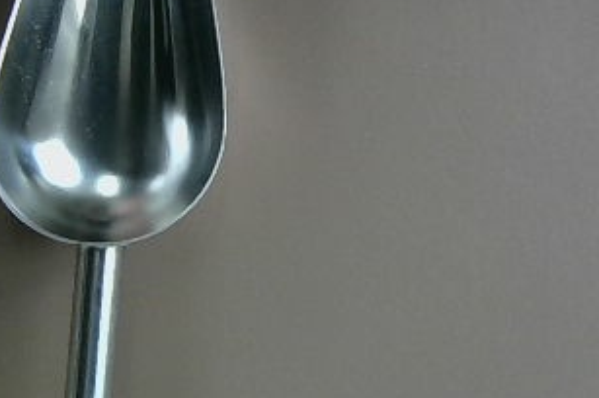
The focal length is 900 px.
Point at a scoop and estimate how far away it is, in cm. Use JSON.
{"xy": [108, 98], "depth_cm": 38.9}
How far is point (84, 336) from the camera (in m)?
0.36
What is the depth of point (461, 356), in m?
0.41
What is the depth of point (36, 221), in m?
0.36
